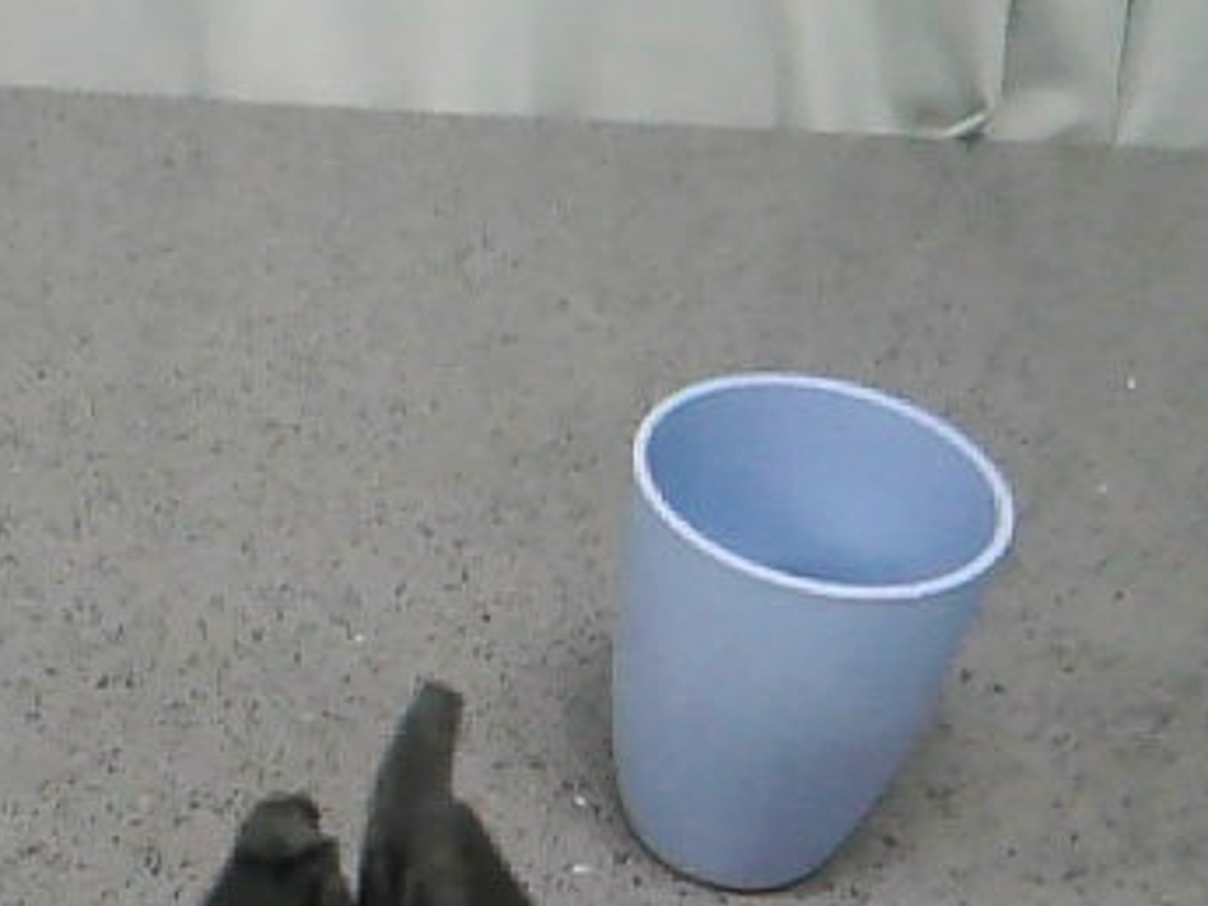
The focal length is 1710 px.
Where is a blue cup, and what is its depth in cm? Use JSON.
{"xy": [817, 526], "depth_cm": 40.8}
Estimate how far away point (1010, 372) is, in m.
0.603
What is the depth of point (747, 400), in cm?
39.0
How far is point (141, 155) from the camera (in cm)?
69.7
